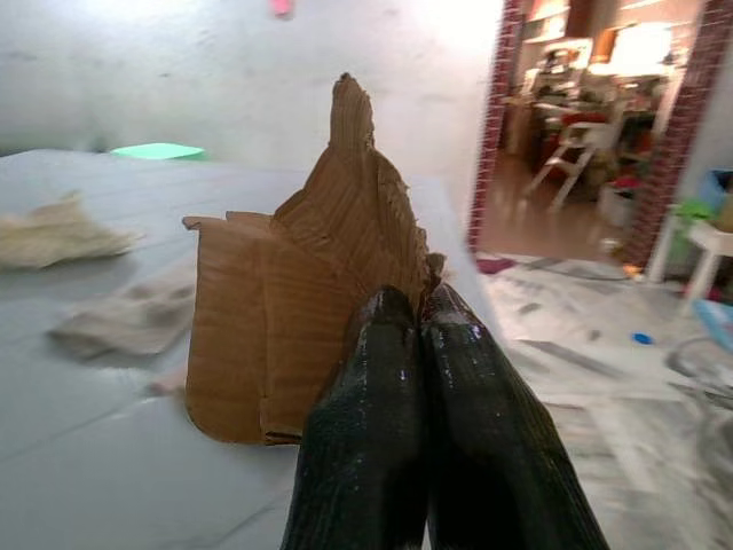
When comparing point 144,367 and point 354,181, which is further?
point 144,367

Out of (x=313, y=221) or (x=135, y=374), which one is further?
(x=135, y=374)

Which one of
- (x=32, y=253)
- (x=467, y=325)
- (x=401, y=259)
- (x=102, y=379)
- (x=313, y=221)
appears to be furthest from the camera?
(x=32, y=253)

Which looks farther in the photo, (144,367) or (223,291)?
(144,367)

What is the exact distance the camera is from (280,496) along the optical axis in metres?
0.212

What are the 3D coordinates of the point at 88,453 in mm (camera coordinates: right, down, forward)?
(-135, 90, 228)

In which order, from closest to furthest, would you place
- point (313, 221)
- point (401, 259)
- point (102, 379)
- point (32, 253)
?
point (401, 259), point (313, 221), point (102, 379), point (32, 253)

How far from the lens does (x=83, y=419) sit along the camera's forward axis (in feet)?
0.811

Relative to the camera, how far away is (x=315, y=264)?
0.477ft

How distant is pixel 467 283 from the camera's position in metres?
0.450

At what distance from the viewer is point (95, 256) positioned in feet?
1.346

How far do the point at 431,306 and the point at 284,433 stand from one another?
0.051 meters

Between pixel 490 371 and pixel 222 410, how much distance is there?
92mm

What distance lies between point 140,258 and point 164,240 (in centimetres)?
5.1

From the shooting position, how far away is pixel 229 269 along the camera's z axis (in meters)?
0.148

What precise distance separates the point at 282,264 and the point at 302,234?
0.047 feet

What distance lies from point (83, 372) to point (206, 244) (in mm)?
184

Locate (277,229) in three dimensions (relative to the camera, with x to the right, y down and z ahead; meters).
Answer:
(-0.030, -0.014, 0.160)

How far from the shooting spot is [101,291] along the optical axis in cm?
36.8

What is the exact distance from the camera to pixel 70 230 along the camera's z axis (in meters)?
0.391

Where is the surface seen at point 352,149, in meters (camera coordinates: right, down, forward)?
(-0.004, -0.037, 0.142)

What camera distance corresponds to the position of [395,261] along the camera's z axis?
122 millimetres

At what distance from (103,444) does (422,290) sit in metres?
0.210
